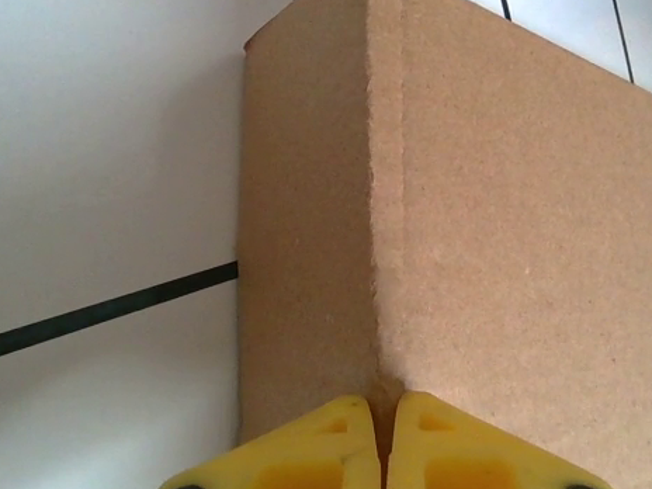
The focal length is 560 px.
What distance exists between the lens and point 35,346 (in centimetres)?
10.9

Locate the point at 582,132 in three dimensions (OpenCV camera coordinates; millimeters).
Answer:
(63, -28, 132)

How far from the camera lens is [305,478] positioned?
73mm

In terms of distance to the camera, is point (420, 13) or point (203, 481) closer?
point (203, 481)

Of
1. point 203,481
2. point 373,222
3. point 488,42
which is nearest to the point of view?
point 203,481

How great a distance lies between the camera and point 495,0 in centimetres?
20.5

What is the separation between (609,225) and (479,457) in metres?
0.088

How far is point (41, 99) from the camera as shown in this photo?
0.369 ft

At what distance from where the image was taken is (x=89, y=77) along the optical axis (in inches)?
4.64

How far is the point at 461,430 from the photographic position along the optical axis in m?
0.078

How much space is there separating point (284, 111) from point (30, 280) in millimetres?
59

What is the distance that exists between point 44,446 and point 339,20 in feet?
0.317

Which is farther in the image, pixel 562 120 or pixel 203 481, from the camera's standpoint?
pixel 562 120

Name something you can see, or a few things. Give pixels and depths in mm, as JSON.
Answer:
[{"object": "paper box", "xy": [552, 249], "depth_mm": 120}]

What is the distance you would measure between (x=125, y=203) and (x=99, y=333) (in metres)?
0.027

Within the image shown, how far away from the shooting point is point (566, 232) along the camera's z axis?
0.124m

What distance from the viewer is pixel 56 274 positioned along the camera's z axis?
0.367ft

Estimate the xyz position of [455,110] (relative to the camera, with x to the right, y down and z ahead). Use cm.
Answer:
(2.6, -2.6, 10.7)
